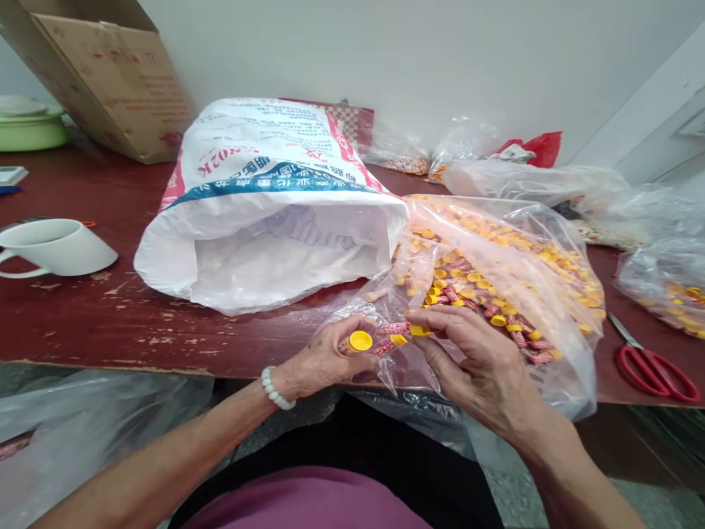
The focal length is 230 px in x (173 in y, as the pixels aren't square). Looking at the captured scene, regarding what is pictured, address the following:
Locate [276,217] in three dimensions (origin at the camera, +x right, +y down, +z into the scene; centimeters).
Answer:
(-18.6, -15.5, 58.0)

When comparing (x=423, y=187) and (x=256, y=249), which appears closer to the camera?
(x=256, y=249)

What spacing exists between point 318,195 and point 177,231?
0.23 m

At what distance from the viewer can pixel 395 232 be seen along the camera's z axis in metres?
0.45

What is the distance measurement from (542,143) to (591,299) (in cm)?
79.3

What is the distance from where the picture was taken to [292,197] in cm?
35.1

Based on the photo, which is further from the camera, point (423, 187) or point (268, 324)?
point (423, 187)

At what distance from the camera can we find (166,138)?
807mm

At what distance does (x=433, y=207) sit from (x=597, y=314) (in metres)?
0.40

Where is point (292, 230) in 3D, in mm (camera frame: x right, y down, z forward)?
(-143, -108, 559)

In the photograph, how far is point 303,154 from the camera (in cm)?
49.0

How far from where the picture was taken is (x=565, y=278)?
0.44 metres

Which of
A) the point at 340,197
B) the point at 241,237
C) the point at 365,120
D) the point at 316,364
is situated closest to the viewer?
the point at 316,364

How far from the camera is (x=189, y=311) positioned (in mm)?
389

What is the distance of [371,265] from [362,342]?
301mm

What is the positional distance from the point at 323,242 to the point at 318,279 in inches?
6.82

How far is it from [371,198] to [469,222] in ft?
0.90

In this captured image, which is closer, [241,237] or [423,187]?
[241,237]

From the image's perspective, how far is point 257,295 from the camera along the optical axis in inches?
15.79

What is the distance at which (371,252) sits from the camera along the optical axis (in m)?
0.54

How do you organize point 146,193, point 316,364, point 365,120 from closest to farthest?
point 316,364
point 146,193
point 365,120

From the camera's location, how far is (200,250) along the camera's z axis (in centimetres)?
44.5

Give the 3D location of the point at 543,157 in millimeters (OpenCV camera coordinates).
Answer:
(716, -534, 816)
